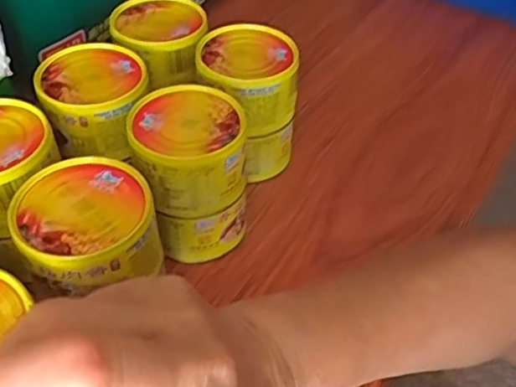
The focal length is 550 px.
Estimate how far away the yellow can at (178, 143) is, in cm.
35.3
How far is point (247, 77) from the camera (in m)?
0.372
